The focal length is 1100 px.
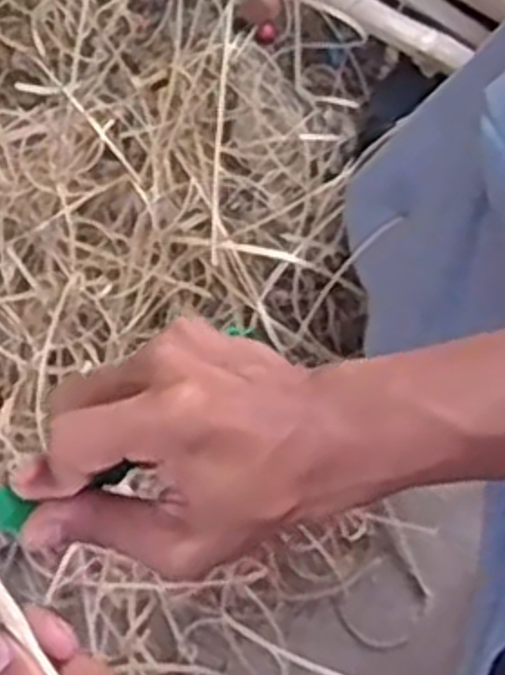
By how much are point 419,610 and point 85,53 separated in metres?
0.487

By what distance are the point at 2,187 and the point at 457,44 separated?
0.383 meters

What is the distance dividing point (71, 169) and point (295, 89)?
19.7 centimetres

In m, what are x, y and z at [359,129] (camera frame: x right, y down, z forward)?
(0.086, -0.168, 0.885)

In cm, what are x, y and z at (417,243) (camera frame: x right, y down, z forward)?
(11.2, -6.5, 76.5)

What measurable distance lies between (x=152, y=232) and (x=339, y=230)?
0.146m

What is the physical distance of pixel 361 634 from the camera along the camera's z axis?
83.4cm

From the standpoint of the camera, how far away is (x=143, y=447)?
40.4 centimetres

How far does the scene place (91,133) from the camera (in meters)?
0.818

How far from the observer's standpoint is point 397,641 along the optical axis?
0.837 m

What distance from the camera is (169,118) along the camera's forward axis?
84.3cm

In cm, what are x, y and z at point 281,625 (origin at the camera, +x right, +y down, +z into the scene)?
(1.9, 20.1, 82.1)

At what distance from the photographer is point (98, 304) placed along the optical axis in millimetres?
813

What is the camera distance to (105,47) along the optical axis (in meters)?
0.850

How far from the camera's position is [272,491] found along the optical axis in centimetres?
43.2

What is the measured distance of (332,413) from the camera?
1.463 ft
